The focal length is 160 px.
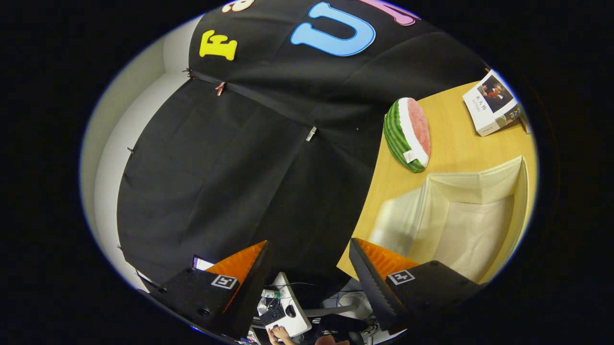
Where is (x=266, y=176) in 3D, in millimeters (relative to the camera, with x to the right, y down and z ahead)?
(-239, -16, 818)

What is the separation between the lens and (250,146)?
31.59 inches

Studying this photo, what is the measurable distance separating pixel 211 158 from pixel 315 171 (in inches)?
23.69

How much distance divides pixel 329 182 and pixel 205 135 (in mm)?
801

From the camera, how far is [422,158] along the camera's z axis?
13.90 inches

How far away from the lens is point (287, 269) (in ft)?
2.619

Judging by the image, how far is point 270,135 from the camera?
0.838 metres

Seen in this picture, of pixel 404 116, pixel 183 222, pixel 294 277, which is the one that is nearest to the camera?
pixel 404 116

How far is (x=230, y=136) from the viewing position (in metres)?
0.774

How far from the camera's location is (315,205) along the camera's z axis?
872 millimetres

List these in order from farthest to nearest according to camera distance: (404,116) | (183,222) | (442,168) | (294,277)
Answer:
(294,277), (183,222), (404,116), (442,168)

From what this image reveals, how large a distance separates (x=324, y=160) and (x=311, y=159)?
0.078 metres

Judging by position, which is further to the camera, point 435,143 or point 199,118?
point 199,118

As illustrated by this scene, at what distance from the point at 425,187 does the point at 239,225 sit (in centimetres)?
83.4

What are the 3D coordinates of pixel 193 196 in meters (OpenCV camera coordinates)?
(-0.649, 0.114, 0.684)

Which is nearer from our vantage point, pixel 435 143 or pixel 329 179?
pixel 435 143

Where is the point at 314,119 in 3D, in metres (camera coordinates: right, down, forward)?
(0.019, -0.397, 0.852)

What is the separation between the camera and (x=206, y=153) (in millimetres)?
727

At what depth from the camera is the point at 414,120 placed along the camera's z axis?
35.3 cm

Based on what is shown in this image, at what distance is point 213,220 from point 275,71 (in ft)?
3.115

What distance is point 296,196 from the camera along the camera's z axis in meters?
0.850

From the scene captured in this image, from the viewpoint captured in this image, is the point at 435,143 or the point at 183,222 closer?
the point at 435,143

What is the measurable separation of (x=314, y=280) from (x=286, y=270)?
21.7cm
